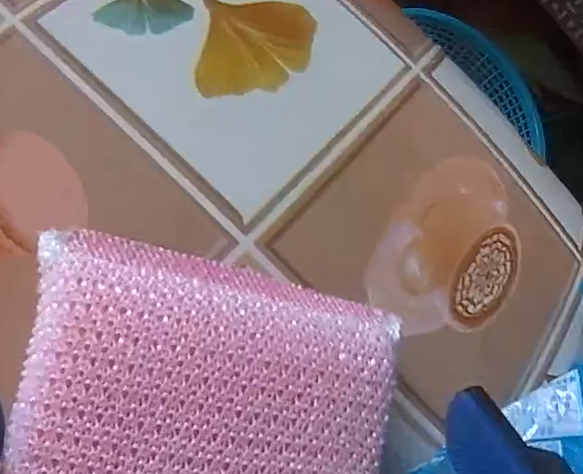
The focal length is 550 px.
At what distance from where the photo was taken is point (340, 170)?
0.172 metres

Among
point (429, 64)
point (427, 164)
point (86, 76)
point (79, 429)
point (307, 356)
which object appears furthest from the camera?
point (429, 64)

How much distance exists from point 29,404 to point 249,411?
47 mm

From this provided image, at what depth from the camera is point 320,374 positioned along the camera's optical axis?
0.402 feet

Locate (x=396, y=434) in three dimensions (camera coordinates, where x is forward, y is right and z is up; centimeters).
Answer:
(15.4, 3.2, -5.8)

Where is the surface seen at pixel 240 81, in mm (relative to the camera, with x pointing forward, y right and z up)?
(170, -15, 49)

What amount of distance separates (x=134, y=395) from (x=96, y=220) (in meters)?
0.056

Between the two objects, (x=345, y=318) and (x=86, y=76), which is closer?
(x=345, y=318)

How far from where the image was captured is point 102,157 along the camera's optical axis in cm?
14.8

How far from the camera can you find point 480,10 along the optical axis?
72.9cm

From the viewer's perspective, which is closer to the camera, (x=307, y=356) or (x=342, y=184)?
(x=307, y=356)

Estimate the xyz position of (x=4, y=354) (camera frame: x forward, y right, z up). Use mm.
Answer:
(125, -73, -30)

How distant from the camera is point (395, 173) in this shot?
0.588ft

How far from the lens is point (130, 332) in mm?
113

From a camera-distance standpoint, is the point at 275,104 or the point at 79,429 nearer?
the point at 79,429

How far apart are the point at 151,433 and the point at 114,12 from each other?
0.131 meters

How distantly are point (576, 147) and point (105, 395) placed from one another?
84.5 centimetres

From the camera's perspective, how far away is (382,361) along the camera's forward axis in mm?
130

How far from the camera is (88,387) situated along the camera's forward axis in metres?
0.105

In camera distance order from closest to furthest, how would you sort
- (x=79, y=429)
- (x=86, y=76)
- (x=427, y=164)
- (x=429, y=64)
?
1. (x=79, y=429)
2. (x=86, y=76)
3. (x=427, y=164)
4. (x=429, y=64)

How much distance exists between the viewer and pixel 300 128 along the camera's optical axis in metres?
0.172

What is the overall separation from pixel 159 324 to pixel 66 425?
3.0cm

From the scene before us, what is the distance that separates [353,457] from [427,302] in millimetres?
65
